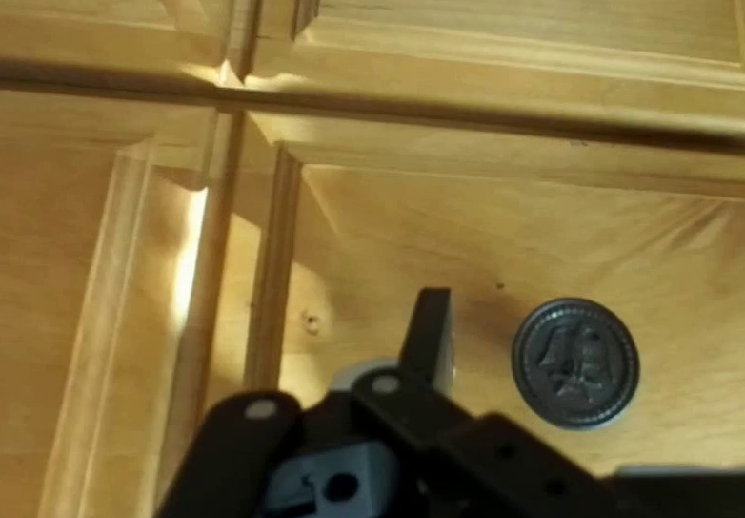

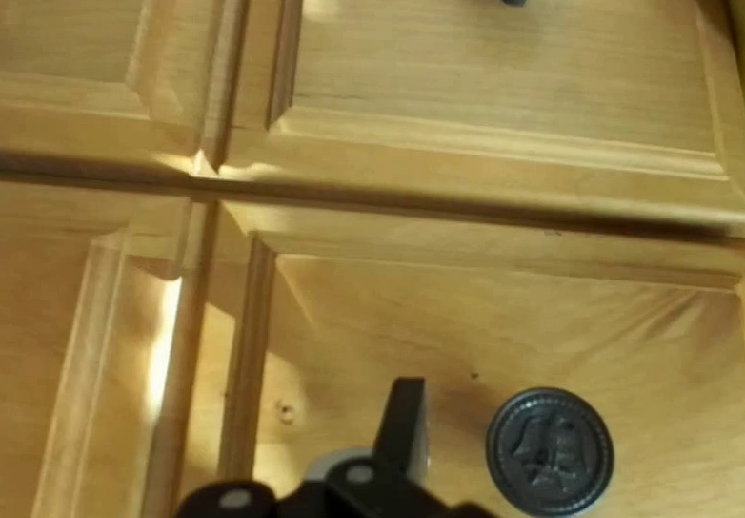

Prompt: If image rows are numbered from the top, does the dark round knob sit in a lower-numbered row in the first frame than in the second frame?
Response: yes

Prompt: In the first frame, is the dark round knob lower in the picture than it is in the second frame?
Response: no

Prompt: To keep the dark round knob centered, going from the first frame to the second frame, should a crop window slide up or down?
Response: down

